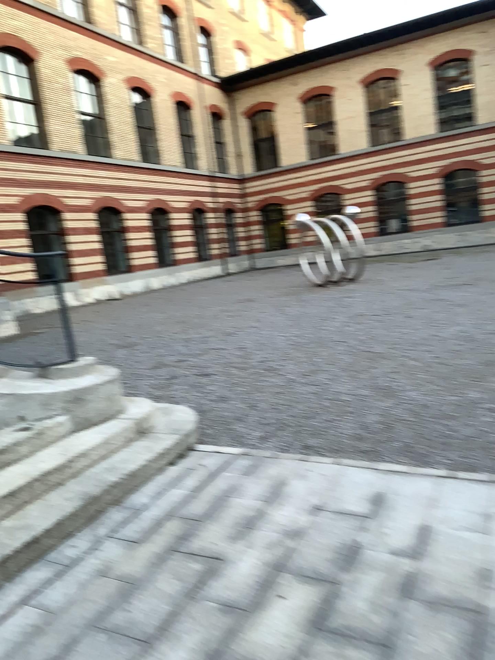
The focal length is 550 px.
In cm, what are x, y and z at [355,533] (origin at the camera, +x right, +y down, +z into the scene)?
(56, 108, 281)

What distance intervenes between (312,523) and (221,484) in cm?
76

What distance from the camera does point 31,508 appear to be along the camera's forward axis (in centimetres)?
314

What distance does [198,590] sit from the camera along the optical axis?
2.49 meters

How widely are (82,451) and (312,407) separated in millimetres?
2089

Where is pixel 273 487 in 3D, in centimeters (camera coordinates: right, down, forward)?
(17, 103, 342)

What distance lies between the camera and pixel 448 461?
3584 mm

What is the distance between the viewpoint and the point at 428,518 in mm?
2887

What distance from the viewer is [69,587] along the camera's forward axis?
102 inches

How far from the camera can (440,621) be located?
215 cm

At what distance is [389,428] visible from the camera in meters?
4.27

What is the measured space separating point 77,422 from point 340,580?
7.48 ft

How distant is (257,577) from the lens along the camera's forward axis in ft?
8.31

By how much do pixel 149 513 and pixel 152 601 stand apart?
810 millimetres

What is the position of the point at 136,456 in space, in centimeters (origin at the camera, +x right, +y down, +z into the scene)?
(-76, 92, 379)

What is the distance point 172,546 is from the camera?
288cm
